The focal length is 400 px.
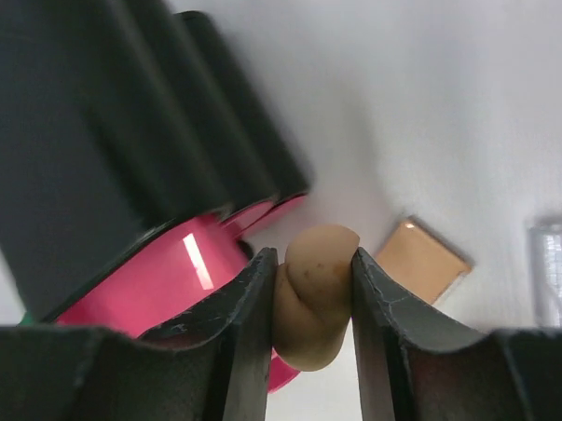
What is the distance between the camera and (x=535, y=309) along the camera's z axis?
294mm

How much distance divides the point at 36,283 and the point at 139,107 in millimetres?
146

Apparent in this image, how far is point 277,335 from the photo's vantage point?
13.2cm

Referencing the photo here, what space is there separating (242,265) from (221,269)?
0.014 meters

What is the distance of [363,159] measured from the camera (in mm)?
348

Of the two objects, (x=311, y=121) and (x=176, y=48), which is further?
(x=311, y=121)

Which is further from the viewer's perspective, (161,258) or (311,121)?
(311,121)

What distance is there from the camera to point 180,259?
0.279 meters

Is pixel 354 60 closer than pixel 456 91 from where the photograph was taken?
No

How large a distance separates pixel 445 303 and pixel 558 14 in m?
0.232

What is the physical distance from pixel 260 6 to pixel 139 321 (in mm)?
298

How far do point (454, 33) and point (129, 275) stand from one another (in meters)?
0.308

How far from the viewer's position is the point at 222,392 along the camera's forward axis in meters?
0.064

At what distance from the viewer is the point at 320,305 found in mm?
130

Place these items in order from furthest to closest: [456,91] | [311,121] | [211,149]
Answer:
[311,121]
[456,91]
[211,149]

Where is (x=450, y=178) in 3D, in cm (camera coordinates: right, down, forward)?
(13.7, -2.6, 31.3)

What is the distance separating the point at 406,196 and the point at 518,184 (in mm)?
86

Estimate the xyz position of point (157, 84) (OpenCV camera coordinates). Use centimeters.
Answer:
(-7.7, -8.0, 26.2)

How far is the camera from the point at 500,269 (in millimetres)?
303

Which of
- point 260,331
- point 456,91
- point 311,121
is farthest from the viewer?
point 311,121

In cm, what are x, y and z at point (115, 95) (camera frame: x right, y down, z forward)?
(-9.8, -6.8, 24.7)

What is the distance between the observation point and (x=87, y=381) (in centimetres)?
3.4

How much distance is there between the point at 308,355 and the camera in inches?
5.17
